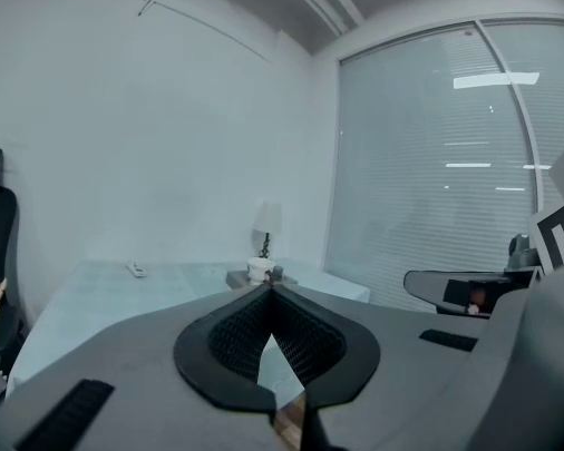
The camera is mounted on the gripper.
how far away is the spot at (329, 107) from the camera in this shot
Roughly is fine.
Along the camera's viewing axis, the spot at (329, 107) is 40 inches out.
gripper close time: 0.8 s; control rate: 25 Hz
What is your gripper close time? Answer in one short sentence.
My gripper close time is 0.8 s.
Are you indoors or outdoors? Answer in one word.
Indoors
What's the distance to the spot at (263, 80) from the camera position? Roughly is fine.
The spot at (263, 80) lies at roughly 33 inches from the camera.
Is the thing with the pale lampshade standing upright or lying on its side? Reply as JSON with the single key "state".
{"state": "upright"}
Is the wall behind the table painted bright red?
No, the wall is a pale, whitish colour.
